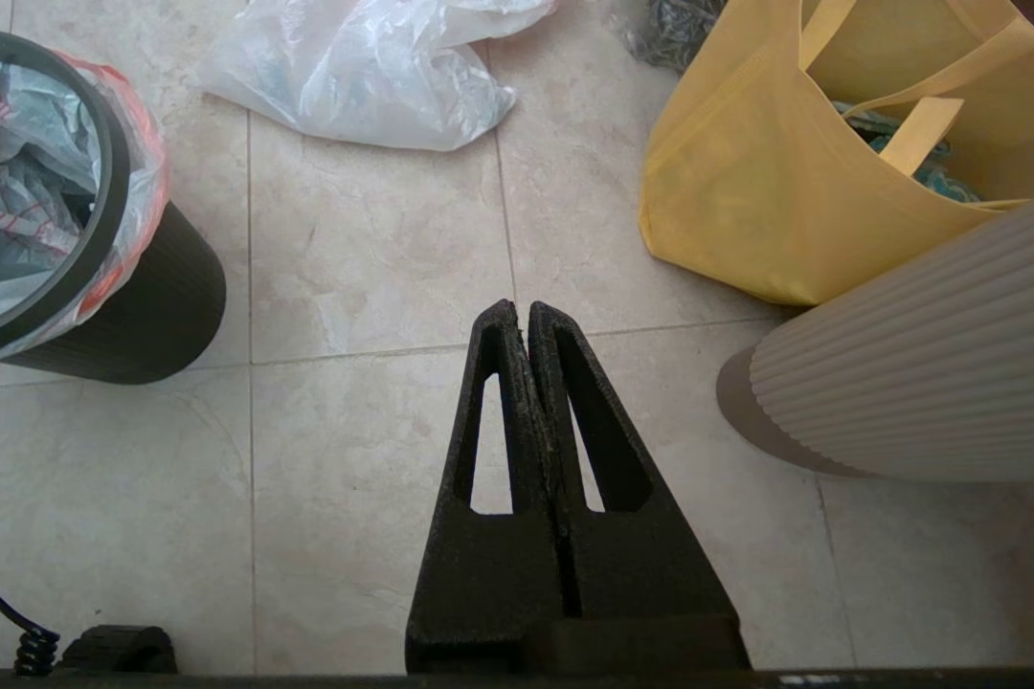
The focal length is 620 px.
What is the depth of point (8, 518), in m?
0.65
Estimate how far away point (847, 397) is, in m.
0.47
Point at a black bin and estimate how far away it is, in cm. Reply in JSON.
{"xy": [153, 326], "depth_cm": 57.9}
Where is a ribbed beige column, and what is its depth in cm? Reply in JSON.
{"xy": [919, 381], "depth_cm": 39.4}
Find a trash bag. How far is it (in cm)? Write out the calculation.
Position in the image: (362, 70)
Edges: (199, 75), (490, 75)
Size in pixels = 490 - 199 = 291 px
Real size ≈ 33.6 cm
Depth = focal length * real size / size in pixels = 620 * 33.6 / 291 = 71.6 cm
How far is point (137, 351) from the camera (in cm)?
59.4
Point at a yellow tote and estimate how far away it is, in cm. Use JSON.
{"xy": [787, 211], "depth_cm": 52.9}
